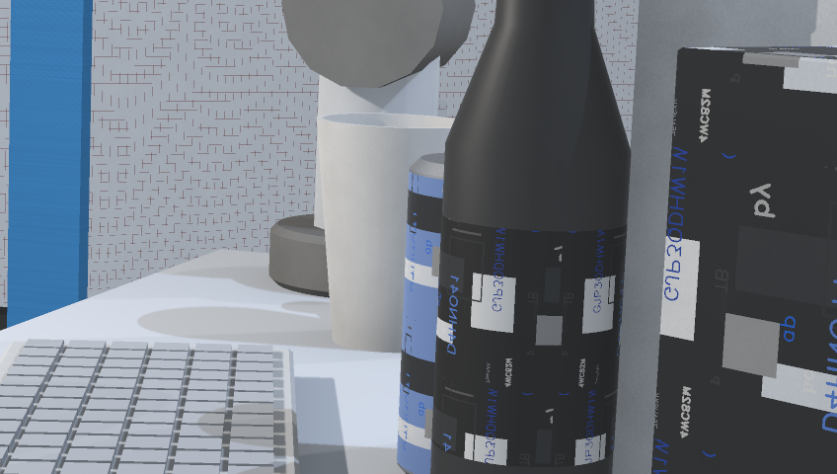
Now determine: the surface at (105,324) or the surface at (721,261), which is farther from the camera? The surface at (105,324).
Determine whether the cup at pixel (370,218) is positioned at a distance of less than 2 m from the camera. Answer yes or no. Yes.
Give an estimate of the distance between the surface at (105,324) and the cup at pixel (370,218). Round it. 0.16 m.
